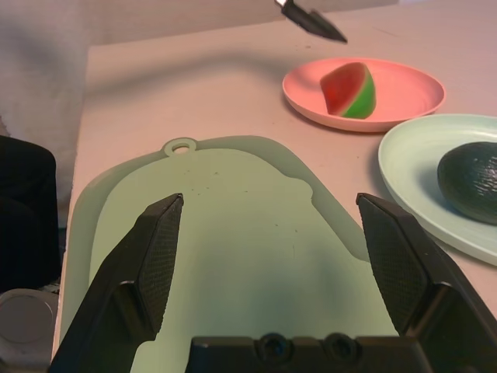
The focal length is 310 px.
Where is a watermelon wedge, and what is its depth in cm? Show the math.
Pixel: (349, 90)
Endpoints: (326, 99), (374, 86)
Span in the image = √((374 − 326)² + (99 − 86)²) = 50 px
True span ≈ 5.8 cm
Distance = focal length × true span ÷ span in the image = 310 × 5.8 ÷ 50 = 36.0 cm
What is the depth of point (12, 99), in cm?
101.5
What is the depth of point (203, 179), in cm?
28.0
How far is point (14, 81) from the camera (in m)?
0.981
